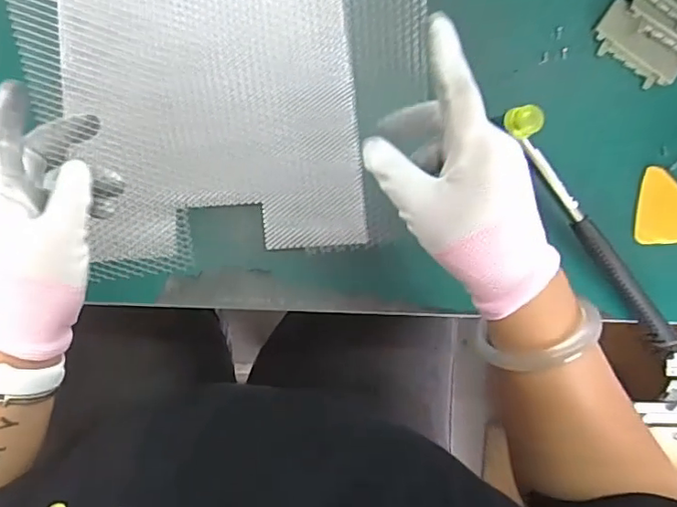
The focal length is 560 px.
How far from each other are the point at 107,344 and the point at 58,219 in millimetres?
284

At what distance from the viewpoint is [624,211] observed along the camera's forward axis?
0.56 m

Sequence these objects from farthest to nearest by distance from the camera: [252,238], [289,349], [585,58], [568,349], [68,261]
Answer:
[289,349] → [585,58] → [252,238] → [568,349] → [68,261]

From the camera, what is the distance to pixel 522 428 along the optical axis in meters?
0.41

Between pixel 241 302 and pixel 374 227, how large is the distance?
0.13 metres

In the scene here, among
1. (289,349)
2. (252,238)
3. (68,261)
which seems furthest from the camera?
(289,349)

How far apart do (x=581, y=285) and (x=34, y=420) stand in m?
0.46

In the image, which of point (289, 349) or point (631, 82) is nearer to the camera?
point (631, 82)

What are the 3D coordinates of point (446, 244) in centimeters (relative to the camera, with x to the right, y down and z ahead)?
(6.3, -0.6, 35.2)

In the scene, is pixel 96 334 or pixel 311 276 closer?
pixel 311 276

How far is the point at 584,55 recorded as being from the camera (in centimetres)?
55.7

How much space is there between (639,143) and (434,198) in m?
0.30

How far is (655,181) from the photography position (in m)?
0.55

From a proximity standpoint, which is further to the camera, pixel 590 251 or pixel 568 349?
pixel 590 251

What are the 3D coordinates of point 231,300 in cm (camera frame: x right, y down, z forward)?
(-9.2, 4.0, 47.0)

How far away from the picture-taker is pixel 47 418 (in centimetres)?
35.8

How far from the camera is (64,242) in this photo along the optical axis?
0.32 metres

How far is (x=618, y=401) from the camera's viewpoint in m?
0.40

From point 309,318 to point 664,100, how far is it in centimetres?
41.3

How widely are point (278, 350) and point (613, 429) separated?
0.39 metres

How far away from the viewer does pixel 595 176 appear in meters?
0.57

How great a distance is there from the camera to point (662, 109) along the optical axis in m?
0.56

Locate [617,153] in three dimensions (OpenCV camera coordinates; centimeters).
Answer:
(25.4, -9.3, 56.3)
